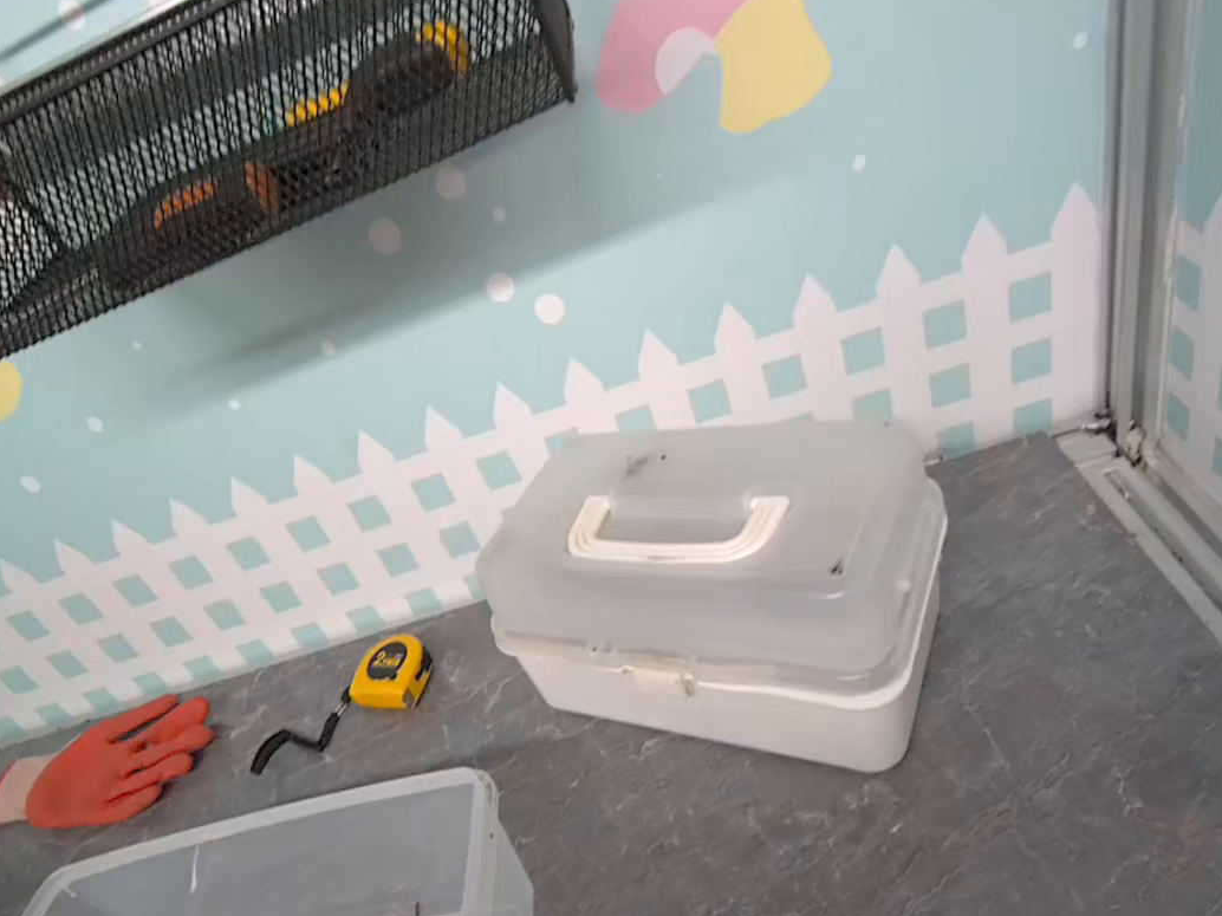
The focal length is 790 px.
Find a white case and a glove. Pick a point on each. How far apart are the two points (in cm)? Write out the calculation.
White case: pixel (720, 598), depth ≈ 41.7 cm
Glove: pixel (117, 761), depth ≈ 67.6 cm
Offset across the image ≈ 50.3 cm
Depth offset = 67.6 − 41.7 = 25.9 cm
Total distance = √(offset across the image² + depth offset²) = √(50.3² + 25.9²) = 56.6 cm
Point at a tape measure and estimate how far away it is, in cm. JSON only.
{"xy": [392, 674], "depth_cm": 62.3}
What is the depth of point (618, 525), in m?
0.484
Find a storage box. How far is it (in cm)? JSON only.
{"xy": [487, 843], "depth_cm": 39.8}
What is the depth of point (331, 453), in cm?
65.7
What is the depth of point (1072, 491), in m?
0.560
